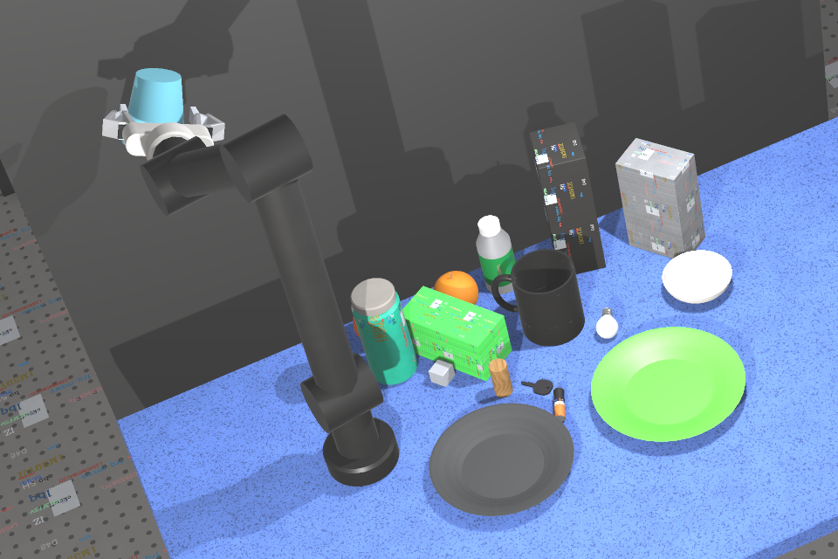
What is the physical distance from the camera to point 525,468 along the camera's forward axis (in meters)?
2.677

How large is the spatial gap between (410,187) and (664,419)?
0.763 m

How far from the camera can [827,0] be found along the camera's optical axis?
15.546 feet

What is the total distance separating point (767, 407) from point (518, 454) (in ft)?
1.082

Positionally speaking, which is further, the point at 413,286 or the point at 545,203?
the point at 413,286

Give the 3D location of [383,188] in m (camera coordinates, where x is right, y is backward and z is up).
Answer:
(-0.056, -3.272, 0.145)

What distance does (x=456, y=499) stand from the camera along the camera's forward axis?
264.8 centimetres

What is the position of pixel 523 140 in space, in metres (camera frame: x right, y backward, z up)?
(0.168, -3.318, 0.224)

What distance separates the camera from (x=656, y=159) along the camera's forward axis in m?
2.821

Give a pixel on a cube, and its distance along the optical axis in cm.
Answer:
(442, 373), 280.0 cm

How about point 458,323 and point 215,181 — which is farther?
point 458,323

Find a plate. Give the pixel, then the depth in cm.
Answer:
(501, 459), 269.6 cm

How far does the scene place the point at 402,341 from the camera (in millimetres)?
2788

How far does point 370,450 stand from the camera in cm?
270.3

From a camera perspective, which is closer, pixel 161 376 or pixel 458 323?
pixel 458 323

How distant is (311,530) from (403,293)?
816mm

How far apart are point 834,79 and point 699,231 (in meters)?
1.759

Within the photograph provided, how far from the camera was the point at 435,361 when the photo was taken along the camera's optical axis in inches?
112.25

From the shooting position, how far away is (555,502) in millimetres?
2632
